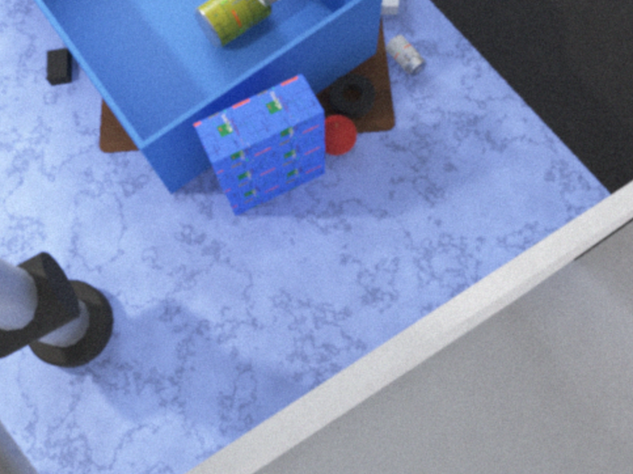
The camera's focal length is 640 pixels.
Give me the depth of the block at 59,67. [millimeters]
1004 mm.
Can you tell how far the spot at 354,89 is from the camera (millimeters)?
1001 mm.
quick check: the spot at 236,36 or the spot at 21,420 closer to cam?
The spot at 21,420.
